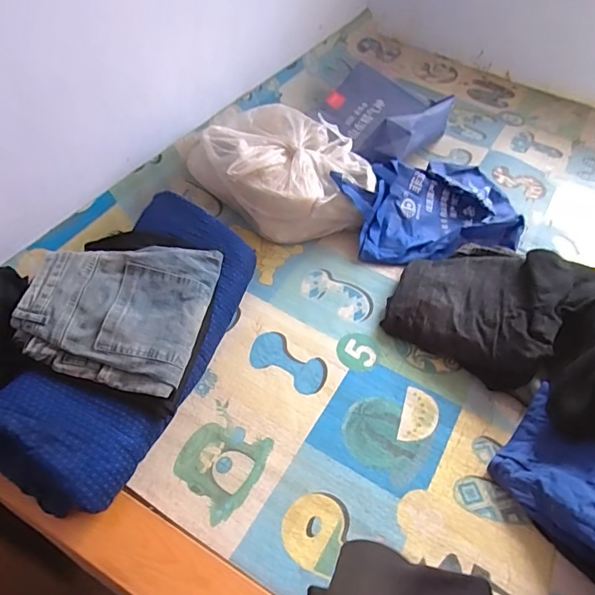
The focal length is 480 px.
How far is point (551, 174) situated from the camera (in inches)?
52.64

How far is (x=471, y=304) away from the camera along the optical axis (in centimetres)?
88.3

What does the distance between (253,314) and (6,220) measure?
445mm

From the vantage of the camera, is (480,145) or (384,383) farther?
(480,145)

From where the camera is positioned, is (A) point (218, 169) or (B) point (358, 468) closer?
(B) point (358, 468)

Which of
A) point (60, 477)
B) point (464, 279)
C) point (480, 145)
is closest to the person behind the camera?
point (60, 477)

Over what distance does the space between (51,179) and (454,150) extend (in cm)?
102.3

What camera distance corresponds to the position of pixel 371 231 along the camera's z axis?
3.481ft

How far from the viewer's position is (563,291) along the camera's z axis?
0.86 m

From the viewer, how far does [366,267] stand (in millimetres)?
1032

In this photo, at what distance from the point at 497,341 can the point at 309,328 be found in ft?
1.08

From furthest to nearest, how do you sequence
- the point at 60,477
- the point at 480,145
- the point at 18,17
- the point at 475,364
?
the point at 480,145, the point at 475,364, the point at 18,17, the point at 60,477

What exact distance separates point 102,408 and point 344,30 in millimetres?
1501

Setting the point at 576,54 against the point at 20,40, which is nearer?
the point at 20,40

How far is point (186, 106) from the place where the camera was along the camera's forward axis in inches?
43.72

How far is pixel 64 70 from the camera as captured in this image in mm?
805

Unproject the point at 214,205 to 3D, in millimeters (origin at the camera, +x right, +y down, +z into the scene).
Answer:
(-190, -205, 1111)

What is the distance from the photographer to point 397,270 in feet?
3.38

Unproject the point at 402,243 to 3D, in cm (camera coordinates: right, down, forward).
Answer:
(22.7, -11.5, 106.3)

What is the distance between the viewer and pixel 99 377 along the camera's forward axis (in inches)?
26.08

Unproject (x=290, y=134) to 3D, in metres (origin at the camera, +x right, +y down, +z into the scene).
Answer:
(-0.015, -0.334, 1.029)

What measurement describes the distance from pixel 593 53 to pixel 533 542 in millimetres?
1428

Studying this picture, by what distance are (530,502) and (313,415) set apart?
1.138ft
